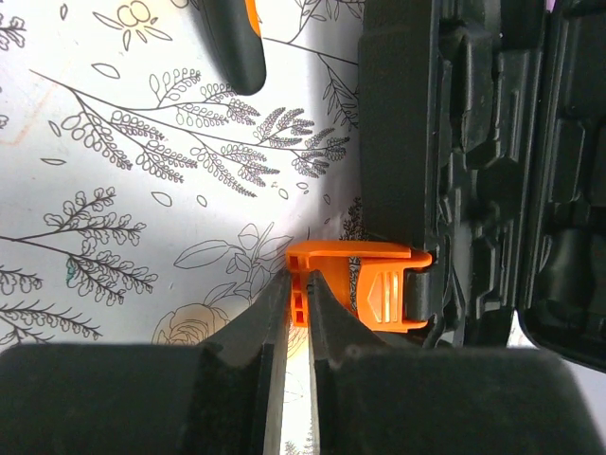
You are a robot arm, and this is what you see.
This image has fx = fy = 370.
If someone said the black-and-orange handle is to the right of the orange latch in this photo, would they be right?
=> no
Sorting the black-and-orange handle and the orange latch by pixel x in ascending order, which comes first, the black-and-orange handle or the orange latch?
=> the black-and-orange handle
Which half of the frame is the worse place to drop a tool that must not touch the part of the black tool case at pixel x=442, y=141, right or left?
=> right
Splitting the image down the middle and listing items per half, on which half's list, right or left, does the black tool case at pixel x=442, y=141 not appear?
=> left
